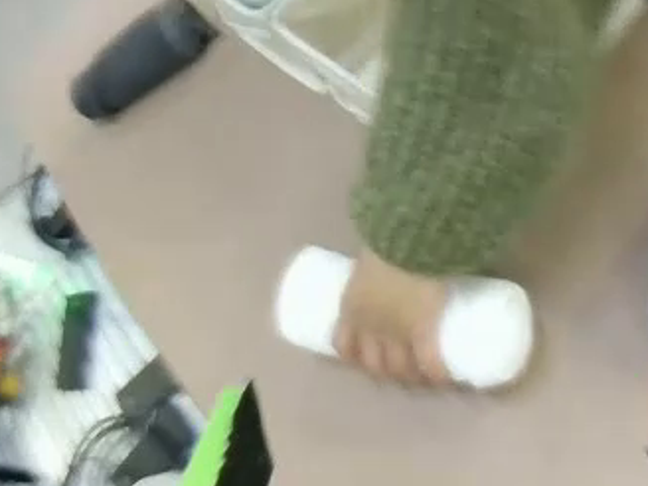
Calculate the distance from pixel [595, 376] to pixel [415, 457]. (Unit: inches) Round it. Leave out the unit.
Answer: 6
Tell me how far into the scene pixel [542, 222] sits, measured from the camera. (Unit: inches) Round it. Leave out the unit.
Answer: 24
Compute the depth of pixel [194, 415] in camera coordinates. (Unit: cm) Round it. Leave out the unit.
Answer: 89
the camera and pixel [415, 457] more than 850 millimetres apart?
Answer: Nope.
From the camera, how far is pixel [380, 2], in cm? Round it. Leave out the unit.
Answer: 73
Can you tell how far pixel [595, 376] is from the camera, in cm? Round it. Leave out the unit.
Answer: 53
